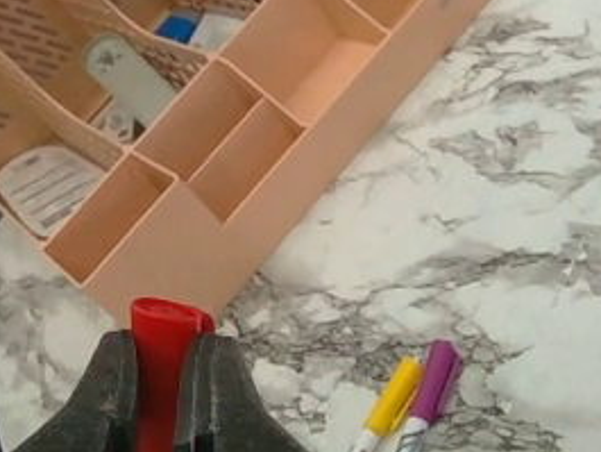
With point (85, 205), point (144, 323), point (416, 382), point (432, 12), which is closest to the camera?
point (144, 323)

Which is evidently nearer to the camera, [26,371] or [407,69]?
[407,69]

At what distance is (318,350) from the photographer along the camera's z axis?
0.489 metres

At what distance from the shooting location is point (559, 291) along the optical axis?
0.436 meters

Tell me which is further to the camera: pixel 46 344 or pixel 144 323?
pixel 46 344

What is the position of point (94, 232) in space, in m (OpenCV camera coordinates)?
(-0.128, 0.004, 0.545)

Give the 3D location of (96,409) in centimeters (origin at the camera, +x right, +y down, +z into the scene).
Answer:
(-2.4, 2.2, 10.3)

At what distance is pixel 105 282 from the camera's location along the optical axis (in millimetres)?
490

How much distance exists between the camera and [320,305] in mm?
510

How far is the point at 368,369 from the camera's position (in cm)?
46.5

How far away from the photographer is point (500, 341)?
43.5 centimetres

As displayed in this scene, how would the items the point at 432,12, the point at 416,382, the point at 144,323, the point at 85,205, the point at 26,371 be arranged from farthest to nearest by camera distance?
the point at 26,371 > the point at 432,12 > the point at 85,205 > the point at 416,382 > the point at 144,323

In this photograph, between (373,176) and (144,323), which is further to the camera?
(373,176)

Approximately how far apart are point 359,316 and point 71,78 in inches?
15.68

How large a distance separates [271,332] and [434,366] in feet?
0.379

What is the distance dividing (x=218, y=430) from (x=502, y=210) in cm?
40.5

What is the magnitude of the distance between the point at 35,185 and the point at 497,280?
41.3 centimetres

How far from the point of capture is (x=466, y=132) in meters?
0.534

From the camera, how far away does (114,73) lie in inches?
26.39

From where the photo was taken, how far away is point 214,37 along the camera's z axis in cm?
72.0

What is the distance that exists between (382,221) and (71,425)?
1.424ft

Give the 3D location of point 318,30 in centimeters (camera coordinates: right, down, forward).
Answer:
(1.1, -12.8, 59.5)

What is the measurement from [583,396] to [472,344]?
0.203 feet
